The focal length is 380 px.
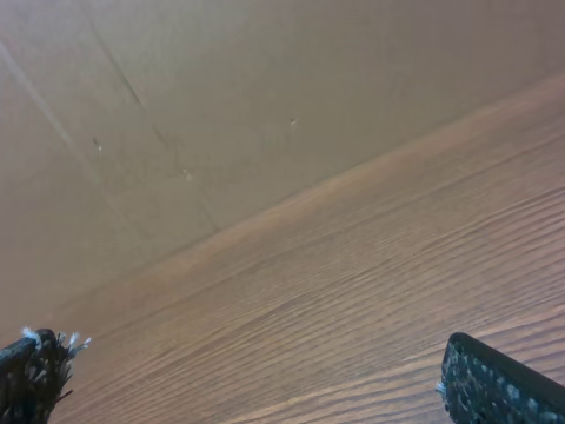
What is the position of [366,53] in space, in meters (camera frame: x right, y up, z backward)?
(0.120, 0.228, -0.555)

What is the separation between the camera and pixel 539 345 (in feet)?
0.847

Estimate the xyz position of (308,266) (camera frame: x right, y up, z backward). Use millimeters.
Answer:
(30, -64, -451)

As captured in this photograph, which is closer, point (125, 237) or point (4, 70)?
point (4, 70)

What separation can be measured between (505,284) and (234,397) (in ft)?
0.801

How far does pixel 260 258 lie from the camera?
51.8cm

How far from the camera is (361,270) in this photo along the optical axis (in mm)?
402

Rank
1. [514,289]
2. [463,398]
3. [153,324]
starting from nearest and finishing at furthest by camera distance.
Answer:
1. [463,398]
2. [514,289]
3. [153,324]

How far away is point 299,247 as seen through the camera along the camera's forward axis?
1.629 ft

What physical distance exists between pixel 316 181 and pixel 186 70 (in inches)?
10.48

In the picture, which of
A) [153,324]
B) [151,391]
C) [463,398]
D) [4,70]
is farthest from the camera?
[4,70]

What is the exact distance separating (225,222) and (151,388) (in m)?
0.315

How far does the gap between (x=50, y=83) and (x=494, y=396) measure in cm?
66.2

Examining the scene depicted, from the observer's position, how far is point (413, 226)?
1.390 ft

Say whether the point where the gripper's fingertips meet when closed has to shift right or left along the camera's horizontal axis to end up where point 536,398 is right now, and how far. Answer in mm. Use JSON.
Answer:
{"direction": "right", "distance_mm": 50}

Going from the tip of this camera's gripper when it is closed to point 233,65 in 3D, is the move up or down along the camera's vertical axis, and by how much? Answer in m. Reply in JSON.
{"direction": "up", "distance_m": 0.250}

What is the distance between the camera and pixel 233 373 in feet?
1.182

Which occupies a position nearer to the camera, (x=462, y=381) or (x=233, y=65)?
(x=462, y=381)

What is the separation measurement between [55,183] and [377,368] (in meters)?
0.584

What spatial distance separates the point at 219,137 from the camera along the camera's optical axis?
1.963ft

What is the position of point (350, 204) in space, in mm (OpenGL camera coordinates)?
(92, 11, -531)

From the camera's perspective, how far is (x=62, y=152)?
0.599 m

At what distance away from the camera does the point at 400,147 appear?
0.601 meters

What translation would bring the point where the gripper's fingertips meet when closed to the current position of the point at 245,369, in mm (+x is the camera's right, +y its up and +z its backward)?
(-29, -114, -264)

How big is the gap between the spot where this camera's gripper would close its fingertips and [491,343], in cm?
24.1

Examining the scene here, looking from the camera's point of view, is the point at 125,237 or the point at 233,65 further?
the point at 125,237

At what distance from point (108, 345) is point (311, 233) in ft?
1.046
